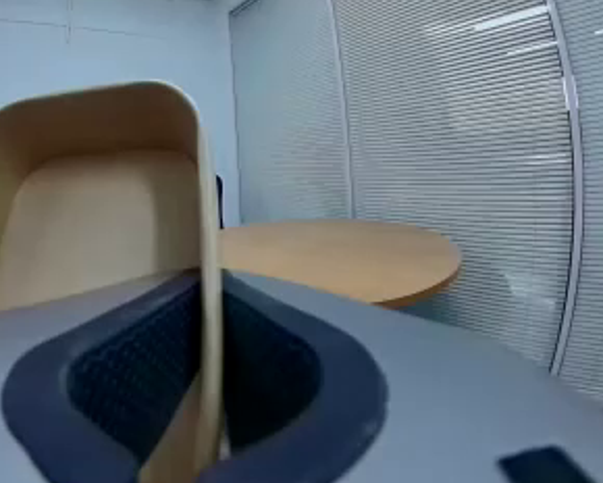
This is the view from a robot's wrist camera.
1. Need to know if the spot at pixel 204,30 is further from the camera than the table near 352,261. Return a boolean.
true
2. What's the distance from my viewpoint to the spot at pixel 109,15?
I'd say 174.4 centimetres.
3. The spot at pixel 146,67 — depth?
The camera is 205.8 centimetres from the spot at pixel 146,67.
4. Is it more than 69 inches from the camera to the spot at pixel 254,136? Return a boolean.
true
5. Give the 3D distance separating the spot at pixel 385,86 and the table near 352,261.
About 99.6 centimetres, straight-line.
